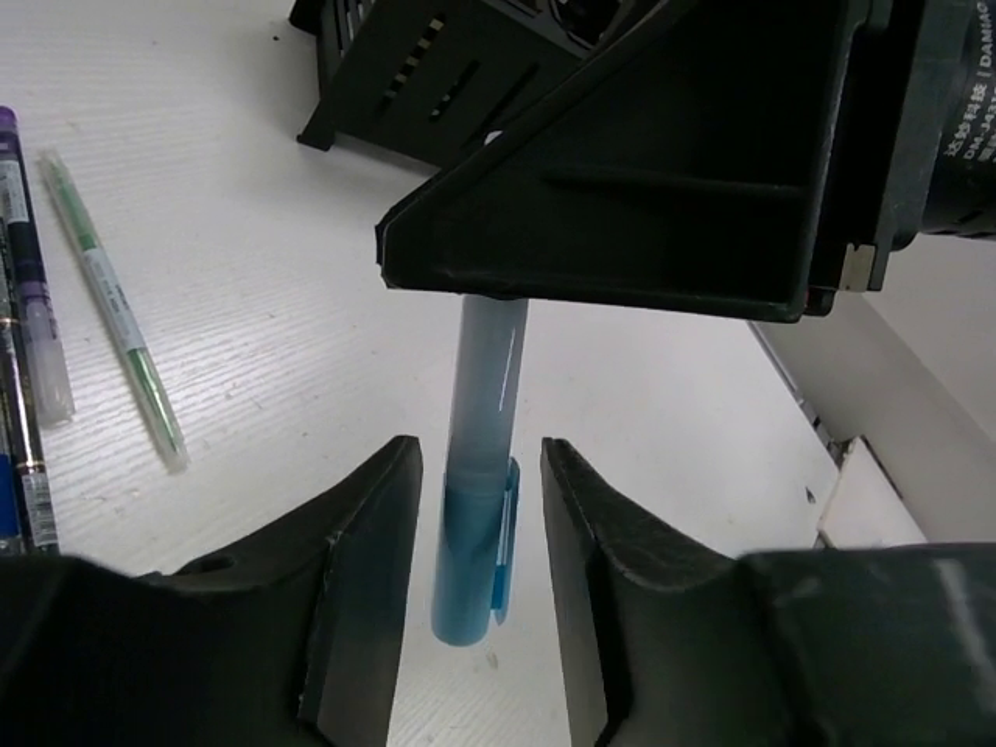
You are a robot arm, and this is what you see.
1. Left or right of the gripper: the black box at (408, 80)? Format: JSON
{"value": "left"}
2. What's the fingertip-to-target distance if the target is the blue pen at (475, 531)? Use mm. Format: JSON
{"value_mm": 20}
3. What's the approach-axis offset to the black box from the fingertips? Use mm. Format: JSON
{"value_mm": 256}
